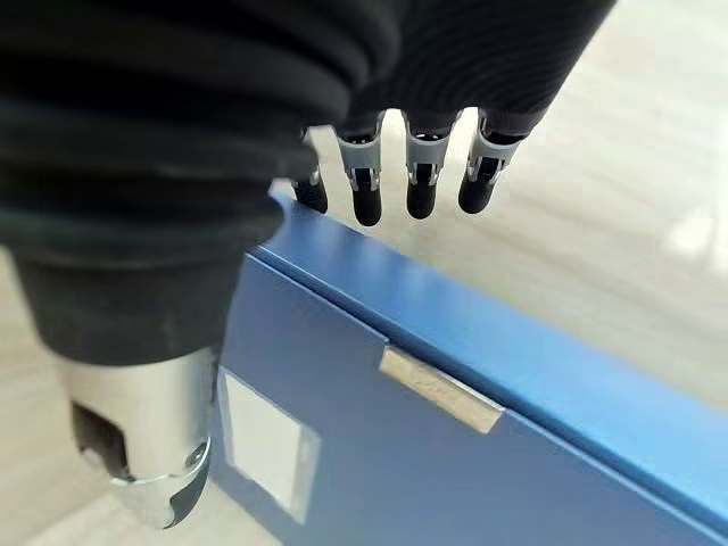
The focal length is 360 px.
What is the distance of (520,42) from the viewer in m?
0.066

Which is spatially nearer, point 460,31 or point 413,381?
point 460,31

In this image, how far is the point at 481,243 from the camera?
9.11 inches

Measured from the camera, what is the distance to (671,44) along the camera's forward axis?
0.562ft

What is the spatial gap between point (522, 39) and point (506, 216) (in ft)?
0.555

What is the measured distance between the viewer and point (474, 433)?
3.80 inches

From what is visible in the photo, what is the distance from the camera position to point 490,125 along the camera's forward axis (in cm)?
10.8

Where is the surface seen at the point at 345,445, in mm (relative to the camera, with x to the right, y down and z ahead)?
(0, 58, 136)

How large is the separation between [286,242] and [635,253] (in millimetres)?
194

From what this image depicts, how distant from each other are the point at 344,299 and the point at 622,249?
183 millimetres

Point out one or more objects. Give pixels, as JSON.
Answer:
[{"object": "pale wood shelf", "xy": [637, 239]}, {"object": "white label", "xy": [264, 441]}, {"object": "blue folder", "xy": [478, 456]}]

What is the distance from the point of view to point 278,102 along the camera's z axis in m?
0.051

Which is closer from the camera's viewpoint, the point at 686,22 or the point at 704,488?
the point at 704,488

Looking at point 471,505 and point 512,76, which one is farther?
point 471,505

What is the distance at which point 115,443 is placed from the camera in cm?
6.5

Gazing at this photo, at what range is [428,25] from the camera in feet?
0.202

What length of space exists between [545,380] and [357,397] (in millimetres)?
54

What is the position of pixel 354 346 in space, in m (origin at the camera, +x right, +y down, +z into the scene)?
(0.003, 0.016, 0.105)
